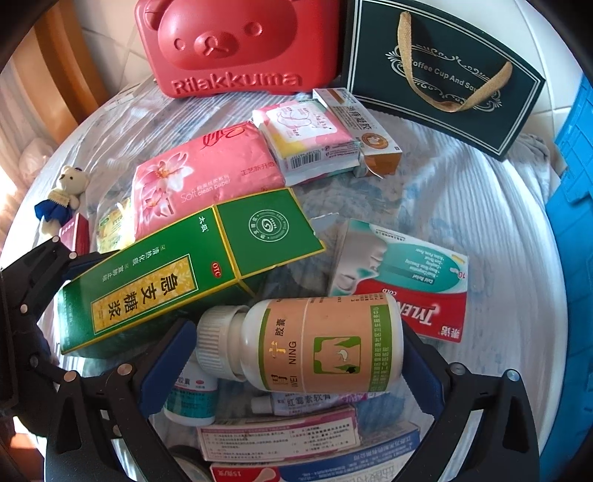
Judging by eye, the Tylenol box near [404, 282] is 13.8 cm from the camera.
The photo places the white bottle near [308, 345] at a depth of 9.0 cm.
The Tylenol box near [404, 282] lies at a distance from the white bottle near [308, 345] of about 8.6 cm.
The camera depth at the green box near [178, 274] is 11.0 cm.
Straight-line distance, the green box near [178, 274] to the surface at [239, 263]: 3.4 cm.
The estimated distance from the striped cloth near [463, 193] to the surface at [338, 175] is 14.6 cm.
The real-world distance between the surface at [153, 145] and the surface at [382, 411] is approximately 37.7 cm.
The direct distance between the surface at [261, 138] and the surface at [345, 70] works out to 18.3 cm.
